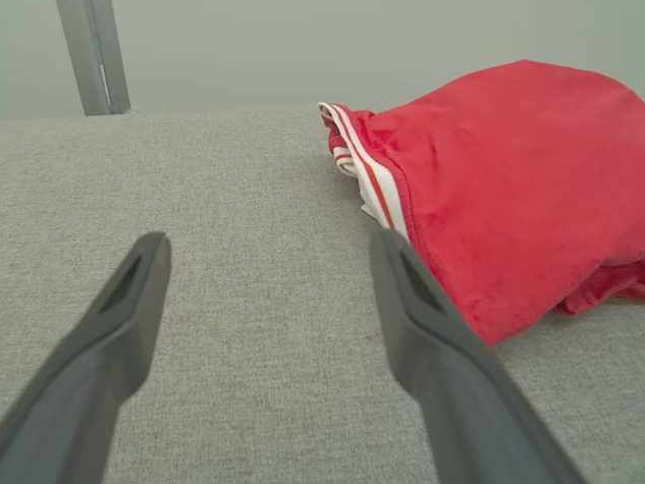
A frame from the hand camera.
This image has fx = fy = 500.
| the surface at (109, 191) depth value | 314 mm |
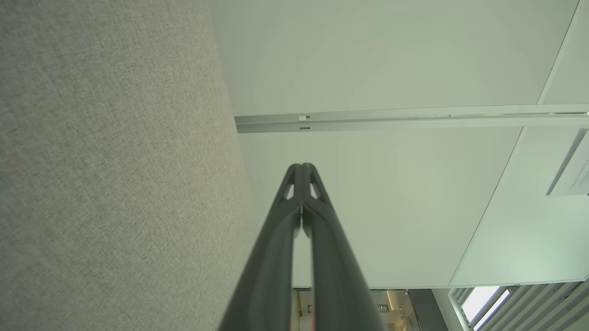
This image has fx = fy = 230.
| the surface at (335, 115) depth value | 715 mm |
